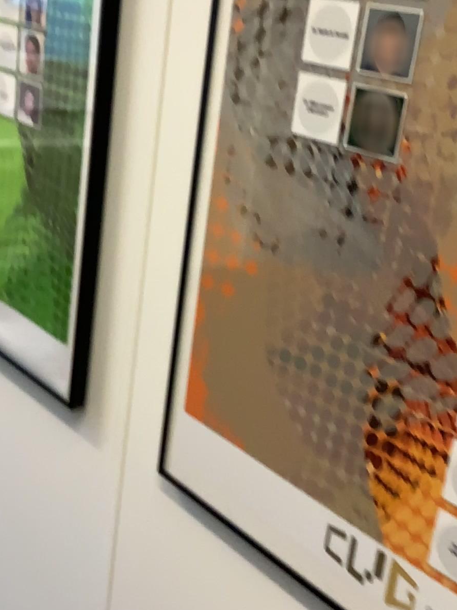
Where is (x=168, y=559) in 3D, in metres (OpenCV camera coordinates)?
(-0.10, 0.41, 1.39)

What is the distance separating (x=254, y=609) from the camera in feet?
4.13

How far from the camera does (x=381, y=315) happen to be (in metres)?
0.97

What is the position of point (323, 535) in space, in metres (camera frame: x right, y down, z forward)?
(0.12, 0.29, 1.10)

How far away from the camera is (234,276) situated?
1130 mm

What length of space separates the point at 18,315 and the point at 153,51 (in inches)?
24.0

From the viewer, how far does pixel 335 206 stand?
0.99 m

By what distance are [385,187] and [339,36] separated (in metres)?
0.18

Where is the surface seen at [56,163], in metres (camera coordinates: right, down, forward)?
(-0.29, -0.24, 1.40)

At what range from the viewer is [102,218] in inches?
53.6

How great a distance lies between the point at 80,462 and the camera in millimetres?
1540

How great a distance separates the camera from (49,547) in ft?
5.51

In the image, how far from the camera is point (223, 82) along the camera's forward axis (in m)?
1.08

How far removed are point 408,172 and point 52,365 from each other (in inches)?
33.2

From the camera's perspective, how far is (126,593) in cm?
150

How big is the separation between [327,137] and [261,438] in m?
0.43

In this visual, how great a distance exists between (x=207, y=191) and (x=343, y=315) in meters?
0.27

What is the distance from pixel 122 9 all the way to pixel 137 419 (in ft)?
2.14
